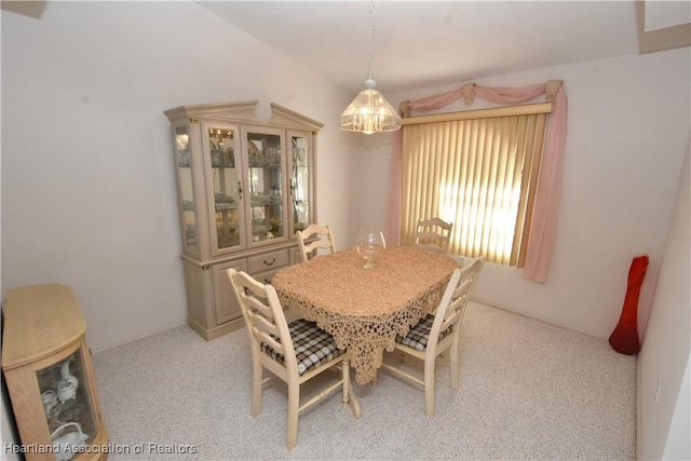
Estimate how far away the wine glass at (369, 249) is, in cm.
205.1
